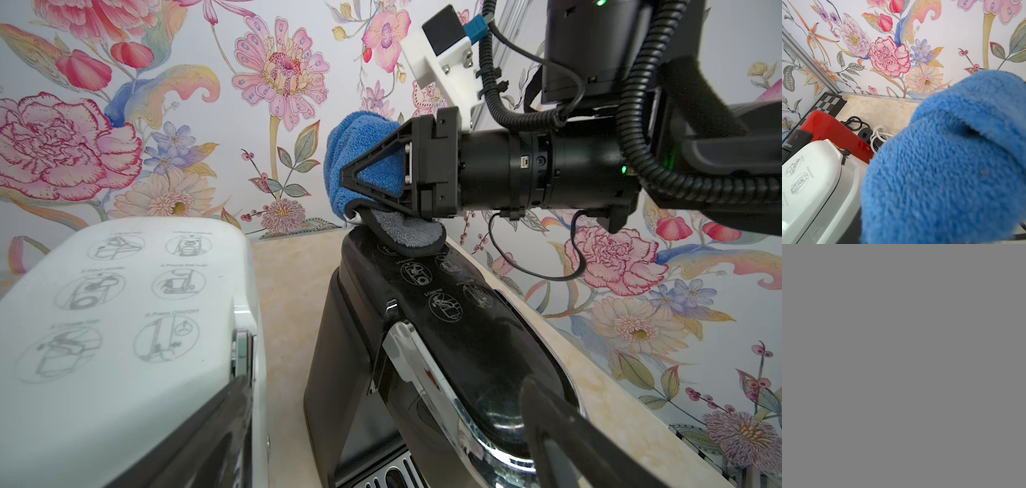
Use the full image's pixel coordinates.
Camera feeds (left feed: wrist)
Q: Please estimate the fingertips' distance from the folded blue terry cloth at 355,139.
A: About 7.1 inches straight-line.
